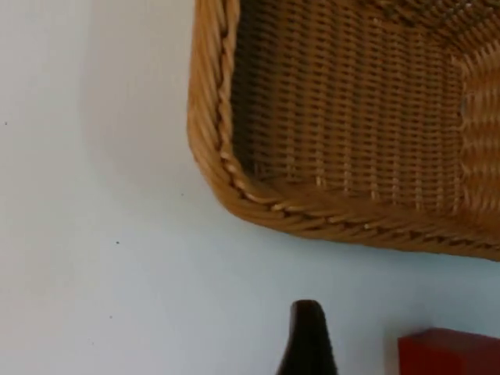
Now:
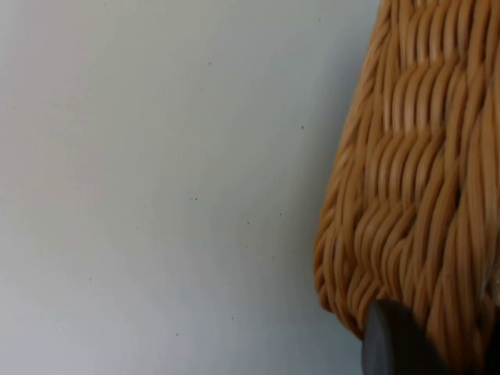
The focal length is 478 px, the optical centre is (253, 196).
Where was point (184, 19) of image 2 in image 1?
out of view
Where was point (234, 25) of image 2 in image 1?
out of view
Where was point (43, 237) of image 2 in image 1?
[55, 108]
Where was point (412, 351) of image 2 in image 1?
on the gripper
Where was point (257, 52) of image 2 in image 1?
out of view
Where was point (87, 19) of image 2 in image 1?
out of view
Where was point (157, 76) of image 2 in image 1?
out of view
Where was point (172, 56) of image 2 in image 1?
out of view
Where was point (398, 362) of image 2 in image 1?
on the gripper
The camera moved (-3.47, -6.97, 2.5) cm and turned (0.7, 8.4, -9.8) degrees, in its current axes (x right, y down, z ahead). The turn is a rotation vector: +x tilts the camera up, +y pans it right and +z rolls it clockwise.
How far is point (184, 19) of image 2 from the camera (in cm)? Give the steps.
In image 1: out of view, so can't triangulate
Estimated depth ≈ 22.2 cm
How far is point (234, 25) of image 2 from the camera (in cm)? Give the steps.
In image 1: out of view, so can't triangulate
Estimated depth ≈ 24.3 cm
